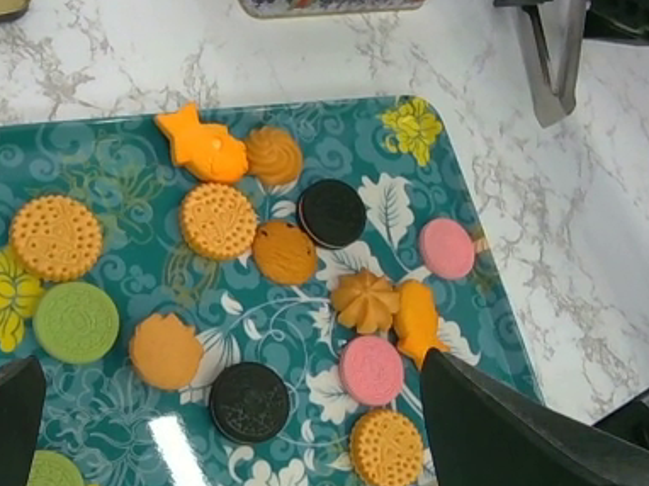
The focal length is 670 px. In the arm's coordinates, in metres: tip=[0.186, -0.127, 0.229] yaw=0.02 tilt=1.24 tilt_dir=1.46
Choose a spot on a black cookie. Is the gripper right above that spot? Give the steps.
Black cookie: pixel (248, 403)
Spot straight below the gripper: (84, 452)
Error right in the image: about 0.087 m
Error up in the image: about 0.028 m
Image right, in the arm's axes = (cos(yaw), sin(yaw)) = (cos(0.02), sin(0.02)) = (1.000, 0.020)
Image up, in the arm's axes = (-sin(yaw), cos(yaw)) = (-0.020, 1.000)
Move = error right * image right + error up * image up = 0.087 * (1.000, 0.020) + 0.028 * (-0.020, 1.000) = (0.086, 0.030) m
Target = tip + move = (0.186, -0.127) + (0.086, 0.030) = (0.272, -0.097) m
Distance to move = sqrt(0.086^2 + 0.030^2) = 0.091 m
Lined up (within 0.02 m)? 0.091 >= 0.02, so no
